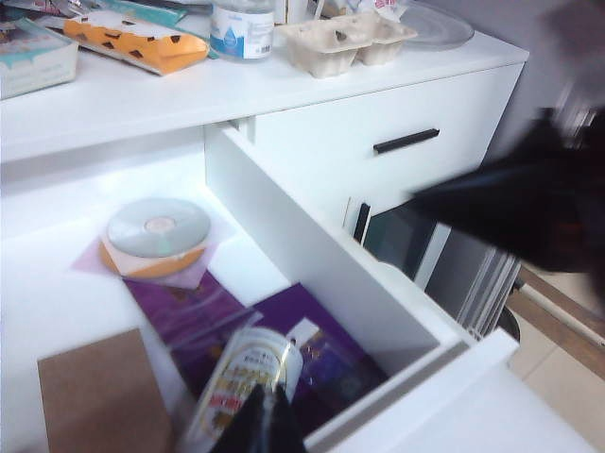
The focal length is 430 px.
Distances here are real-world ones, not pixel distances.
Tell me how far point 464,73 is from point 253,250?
486mm

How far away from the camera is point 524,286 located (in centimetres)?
155.7

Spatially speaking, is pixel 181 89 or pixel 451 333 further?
pixel 181 89

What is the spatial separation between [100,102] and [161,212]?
0.504 feet

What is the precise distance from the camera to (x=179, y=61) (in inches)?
20.83

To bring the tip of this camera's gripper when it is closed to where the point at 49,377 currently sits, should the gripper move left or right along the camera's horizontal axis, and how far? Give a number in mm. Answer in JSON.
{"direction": "left", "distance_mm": 202}

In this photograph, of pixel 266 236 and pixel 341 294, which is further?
pixel 266 236

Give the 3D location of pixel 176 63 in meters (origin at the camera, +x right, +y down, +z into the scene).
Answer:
(-0.164, -0.200, 0.526)

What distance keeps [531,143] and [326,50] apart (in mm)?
368

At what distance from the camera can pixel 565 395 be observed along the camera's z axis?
125.1cm

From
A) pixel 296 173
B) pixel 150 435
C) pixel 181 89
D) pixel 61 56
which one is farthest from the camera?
pixel 296 173

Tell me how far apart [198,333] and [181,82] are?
0.987ft

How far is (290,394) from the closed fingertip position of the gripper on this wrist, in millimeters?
242

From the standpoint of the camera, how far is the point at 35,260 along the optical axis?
1.565 feet

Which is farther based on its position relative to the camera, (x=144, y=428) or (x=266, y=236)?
(x=266, y=236)

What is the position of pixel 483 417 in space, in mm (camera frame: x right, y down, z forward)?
(154, 170, 385)

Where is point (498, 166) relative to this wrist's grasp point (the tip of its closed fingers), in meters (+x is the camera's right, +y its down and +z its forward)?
(0.118, -0.073, 0.154)

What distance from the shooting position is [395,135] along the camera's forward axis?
71.8 centimetres

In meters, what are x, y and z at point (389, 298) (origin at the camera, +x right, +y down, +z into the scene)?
(0.067, 0.060, 0.362)

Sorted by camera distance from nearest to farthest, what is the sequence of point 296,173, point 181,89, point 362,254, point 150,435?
point 150,435 → point 362,254 → point 181,89 → point 296,173

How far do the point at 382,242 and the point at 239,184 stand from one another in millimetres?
481

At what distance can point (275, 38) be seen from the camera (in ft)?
2.153

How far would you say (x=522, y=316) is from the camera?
1470mm

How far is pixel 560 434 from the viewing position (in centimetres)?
38.3

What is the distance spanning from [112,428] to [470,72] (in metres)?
0.727

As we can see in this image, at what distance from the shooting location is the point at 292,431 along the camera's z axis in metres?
0.080

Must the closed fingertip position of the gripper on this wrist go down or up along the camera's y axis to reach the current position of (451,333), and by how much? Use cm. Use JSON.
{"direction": "down", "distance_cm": 4.4}
